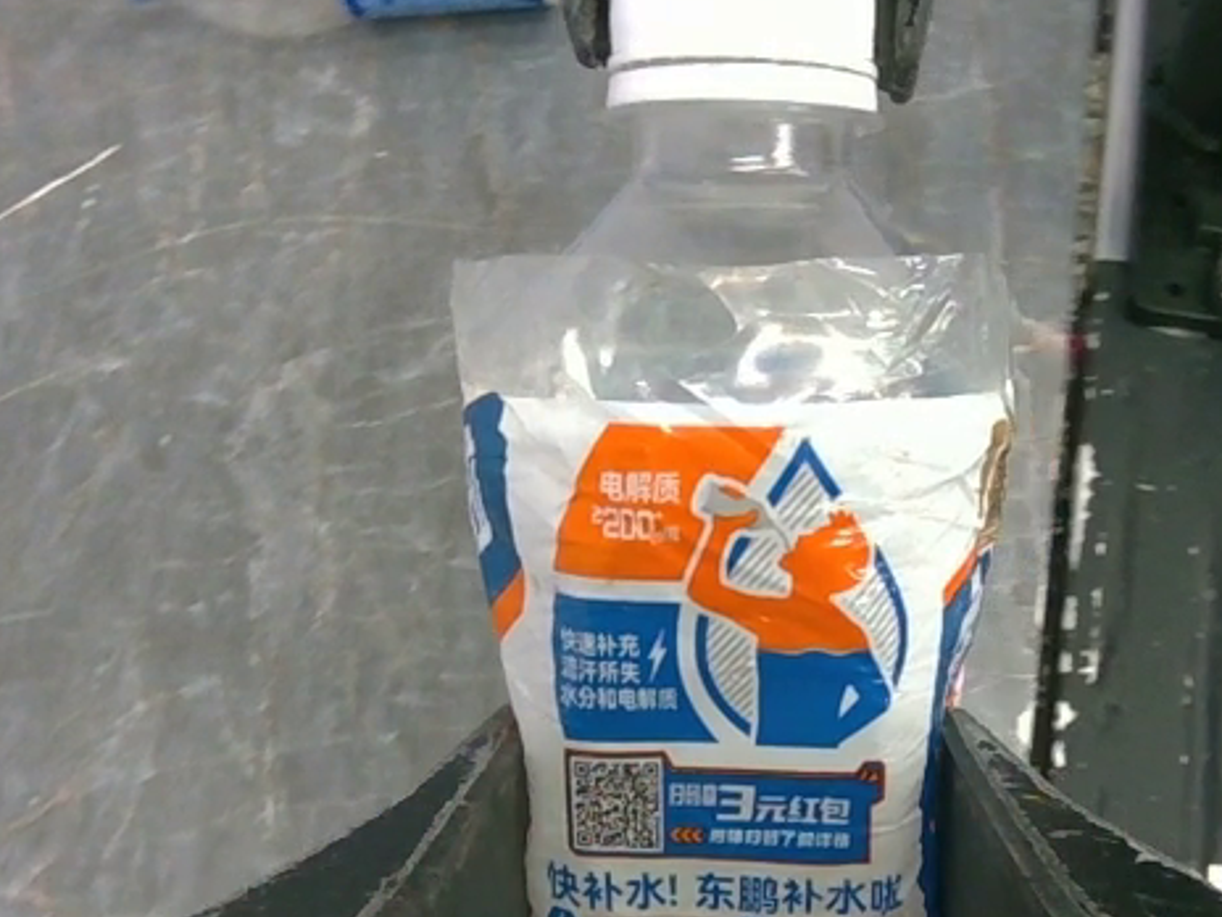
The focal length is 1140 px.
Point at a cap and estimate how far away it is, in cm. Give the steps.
Position in the image: (738, 30)
Opposite edges: (612, 34), (873, 34)
Size in the image = 873 - 612 = 261 px
True size ≈ 2.7 cm
Depth = focal length × true size / size in the image = 1140 × 2.7 / 261 = 11.8 cm
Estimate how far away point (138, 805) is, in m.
0.34
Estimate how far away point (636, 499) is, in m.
0.11
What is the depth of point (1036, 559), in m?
0.36
